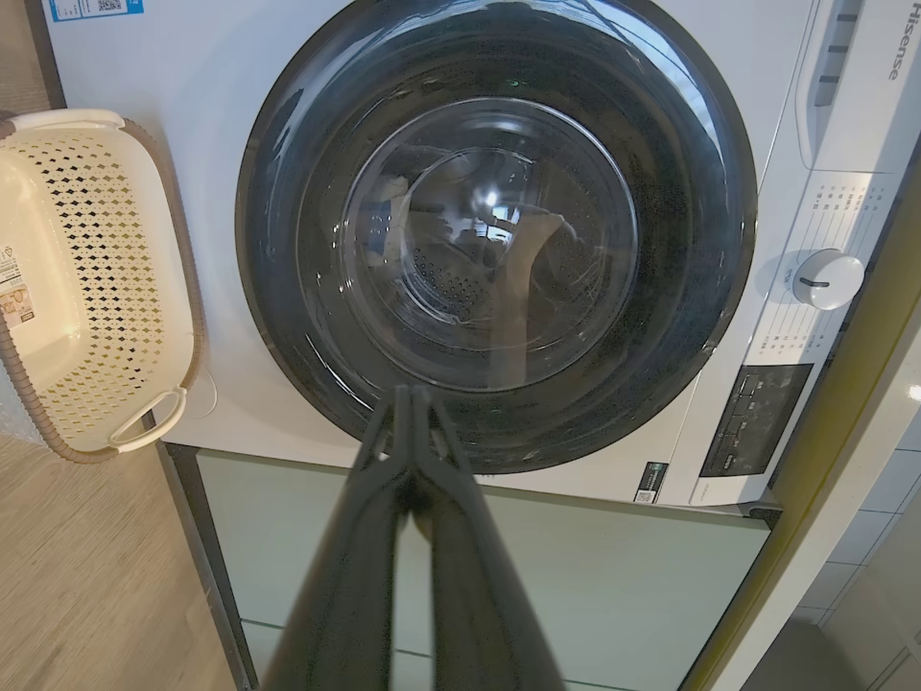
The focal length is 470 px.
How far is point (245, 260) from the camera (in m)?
0.470
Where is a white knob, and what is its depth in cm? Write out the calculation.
Position in the image: (829, 276)
Endpoints: (799, 266), (857, 292)
Span in pixels = √((857 − 799)² + (292 − 266)²) = 64 px
True span ≈ 5.7 cm
Distance = focal length × true span ÷ span in pixels = 470 × 5.7 ÷ 64 = 41.9 cm
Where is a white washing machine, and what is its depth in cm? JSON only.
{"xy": [484, 171], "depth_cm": 44.7}
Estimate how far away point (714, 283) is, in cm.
40.0
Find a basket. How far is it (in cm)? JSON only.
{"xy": [23, 217], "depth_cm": 46.4}
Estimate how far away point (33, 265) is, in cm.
47.7
